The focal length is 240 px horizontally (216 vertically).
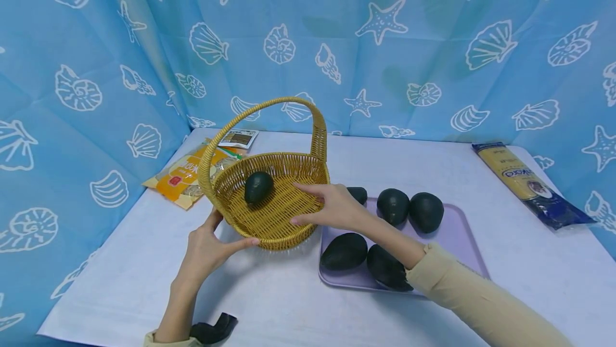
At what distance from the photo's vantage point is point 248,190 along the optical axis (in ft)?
1.71

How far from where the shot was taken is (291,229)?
1.660 ft

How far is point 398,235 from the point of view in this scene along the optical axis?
31.3 centimetres

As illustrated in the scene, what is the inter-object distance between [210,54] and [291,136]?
30.0 cm

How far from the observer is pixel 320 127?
0.47 metres

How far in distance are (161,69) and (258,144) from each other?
34.3 cm

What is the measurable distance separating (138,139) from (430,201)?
686mm

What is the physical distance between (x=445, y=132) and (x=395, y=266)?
523 mm

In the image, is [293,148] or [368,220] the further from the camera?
[293,148]

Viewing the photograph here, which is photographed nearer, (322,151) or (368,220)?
(368,220)

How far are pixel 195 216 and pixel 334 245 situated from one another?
1.052 ft

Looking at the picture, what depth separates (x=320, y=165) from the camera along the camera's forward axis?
55.6 centimetres

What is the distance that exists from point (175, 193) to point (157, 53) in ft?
1.34

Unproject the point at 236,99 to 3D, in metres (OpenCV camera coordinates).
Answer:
(-0.189, -0.235, 0.676)

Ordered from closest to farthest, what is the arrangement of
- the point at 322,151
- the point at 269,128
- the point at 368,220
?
the point at 368,220 < the point at 322,151 < the point at 269,128

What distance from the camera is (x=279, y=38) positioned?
539 mm

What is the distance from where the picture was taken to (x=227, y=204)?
0.55 meters

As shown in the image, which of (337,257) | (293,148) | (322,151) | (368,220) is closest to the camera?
(368,220)

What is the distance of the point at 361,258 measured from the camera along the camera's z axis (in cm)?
42.6

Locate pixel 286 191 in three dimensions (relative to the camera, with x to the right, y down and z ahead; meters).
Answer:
(-0.038, 0.046, 0.576)

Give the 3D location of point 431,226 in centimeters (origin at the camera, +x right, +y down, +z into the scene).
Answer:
(25.4, 11.3, 47.0)

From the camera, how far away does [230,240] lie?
501mm

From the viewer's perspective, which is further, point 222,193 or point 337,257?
point 222,193
